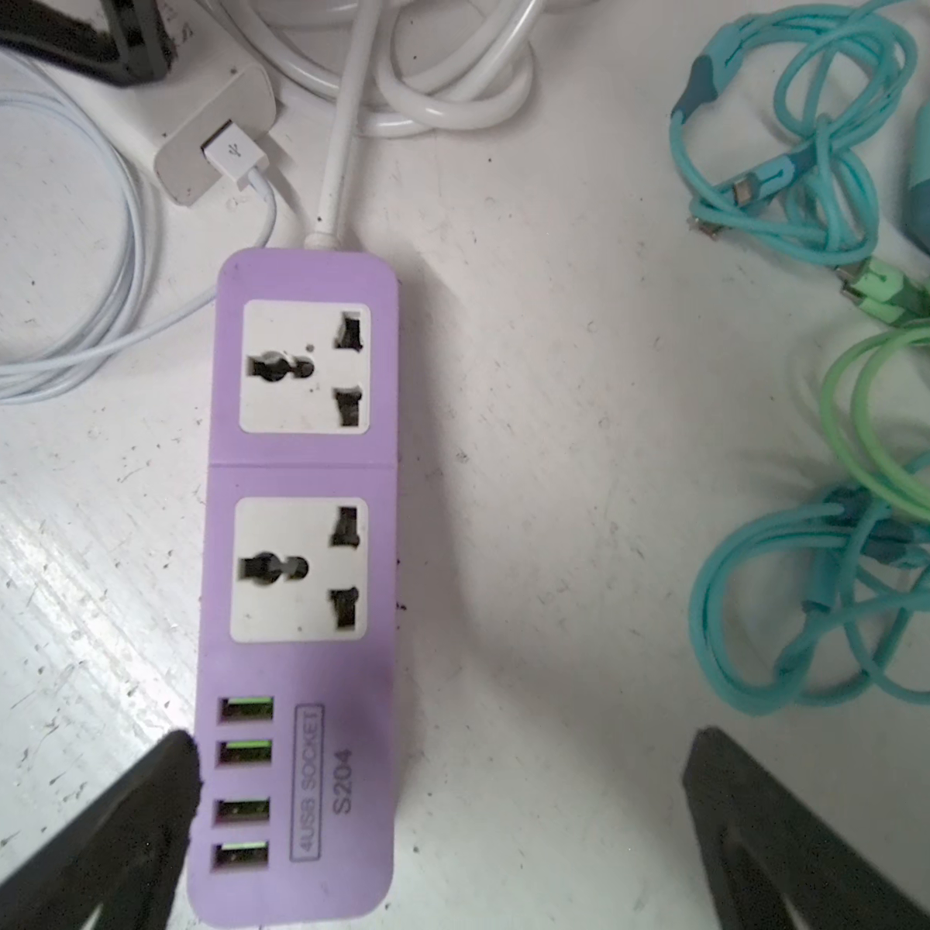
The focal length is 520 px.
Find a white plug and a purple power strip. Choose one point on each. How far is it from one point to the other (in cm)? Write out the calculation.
White plug: at (297, 537), depth ≈ 13.5 cm
Purple power strip: at (292, 828), depth ≈ 12.6 cm
Difference in the image plane ≈ 6.5 cm
Depth difference = 13.5 - 12.6 = 0.9 cm
Straight-line distance = √(difference in the image plane² + depth difference²) = √(6.5² + 0.9²) = 6.6 cm
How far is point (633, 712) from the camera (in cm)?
16.8
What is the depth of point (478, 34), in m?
0.183
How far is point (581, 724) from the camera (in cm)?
16.6
